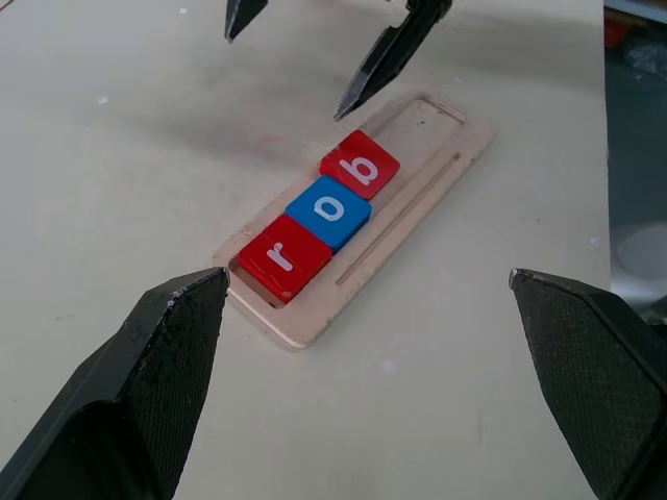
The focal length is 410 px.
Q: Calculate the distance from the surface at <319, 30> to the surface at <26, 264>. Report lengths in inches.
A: 8.1in
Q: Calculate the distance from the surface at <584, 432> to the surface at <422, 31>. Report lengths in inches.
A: 7.5in
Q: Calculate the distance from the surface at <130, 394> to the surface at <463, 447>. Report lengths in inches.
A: 5.2in
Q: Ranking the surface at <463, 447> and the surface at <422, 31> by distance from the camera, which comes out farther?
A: the surface at <422, 31>
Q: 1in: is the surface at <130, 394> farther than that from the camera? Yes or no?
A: yes
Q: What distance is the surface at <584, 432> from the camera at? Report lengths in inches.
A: 2.8in
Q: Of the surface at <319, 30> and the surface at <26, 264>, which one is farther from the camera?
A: the surface at <319, 30>
